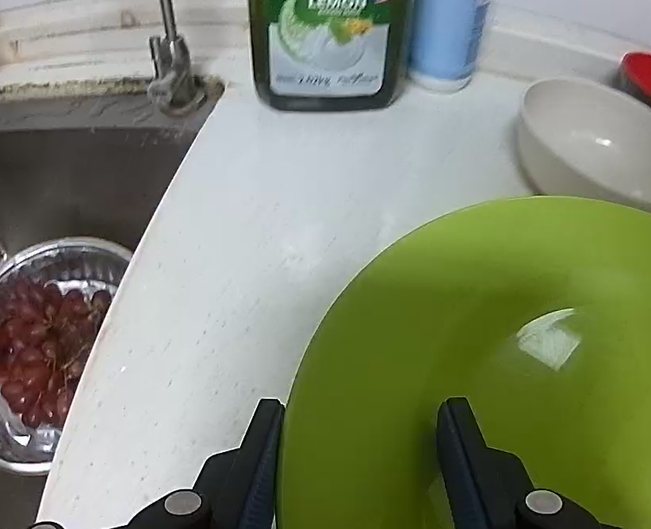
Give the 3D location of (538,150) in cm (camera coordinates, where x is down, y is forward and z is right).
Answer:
(-6.5, 24.9, 11.8)

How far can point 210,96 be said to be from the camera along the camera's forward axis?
1.226 feet

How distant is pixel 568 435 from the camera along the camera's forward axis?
13.2 centimetres

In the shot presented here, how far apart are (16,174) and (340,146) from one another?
0.339 meters

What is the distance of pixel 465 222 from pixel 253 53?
0.223m

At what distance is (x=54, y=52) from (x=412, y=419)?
1.662 ft

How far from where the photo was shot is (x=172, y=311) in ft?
0.763

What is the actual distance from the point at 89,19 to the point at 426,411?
474 mm

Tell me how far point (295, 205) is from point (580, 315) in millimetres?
173

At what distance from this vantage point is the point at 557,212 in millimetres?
160

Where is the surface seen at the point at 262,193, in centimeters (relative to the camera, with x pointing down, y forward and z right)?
(-4.2, 28.5, -3.7)

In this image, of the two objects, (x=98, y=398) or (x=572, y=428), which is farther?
(x=98, y=398)

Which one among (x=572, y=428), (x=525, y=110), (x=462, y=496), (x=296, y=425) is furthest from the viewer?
(x=525, y=110)

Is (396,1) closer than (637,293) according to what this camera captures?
No

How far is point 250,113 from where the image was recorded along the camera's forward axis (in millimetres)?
342

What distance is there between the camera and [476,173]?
11.87 inches

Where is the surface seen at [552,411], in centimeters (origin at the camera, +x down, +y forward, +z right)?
(4.6, 13.6, 7.1)

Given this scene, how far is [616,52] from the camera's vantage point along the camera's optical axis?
35.5 centimetres

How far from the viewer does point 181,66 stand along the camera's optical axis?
344 mm

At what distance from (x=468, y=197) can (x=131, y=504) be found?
0.806 feet

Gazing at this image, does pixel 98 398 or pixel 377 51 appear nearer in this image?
pixel 98 398

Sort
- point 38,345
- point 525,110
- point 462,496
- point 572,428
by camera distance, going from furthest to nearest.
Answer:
point 38,345
point 525,110
point 572,428
point 462,496

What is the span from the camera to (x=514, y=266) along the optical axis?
6.01 inches
